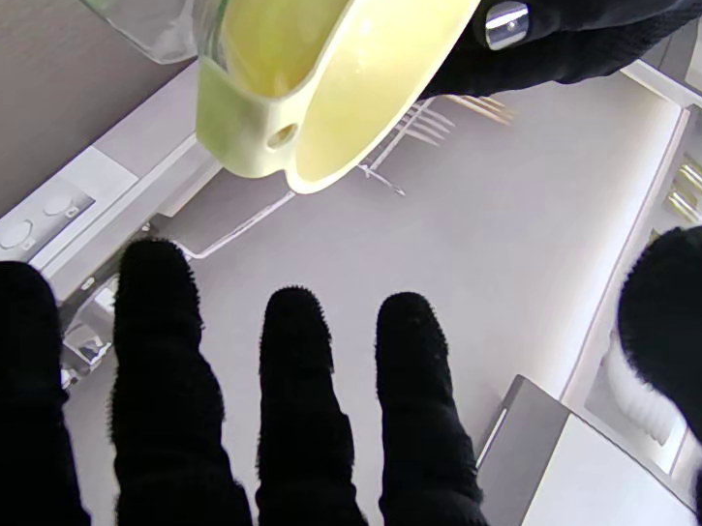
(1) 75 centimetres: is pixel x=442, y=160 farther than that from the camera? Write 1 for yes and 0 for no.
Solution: 0
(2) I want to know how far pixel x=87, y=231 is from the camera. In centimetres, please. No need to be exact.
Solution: Approximately 44 centimetres
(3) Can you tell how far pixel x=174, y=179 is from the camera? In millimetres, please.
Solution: Approximately 476 millimetres
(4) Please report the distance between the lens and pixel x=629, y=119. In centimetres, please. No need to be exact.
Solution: Approximately 68 centimetres
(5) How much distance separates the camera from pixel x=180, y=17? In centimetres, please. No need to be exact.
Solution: Approximately 16 centimetres
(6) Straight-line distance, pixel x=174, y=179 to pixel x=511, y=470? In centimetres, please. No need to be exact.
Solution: Approximately 39 centimetres
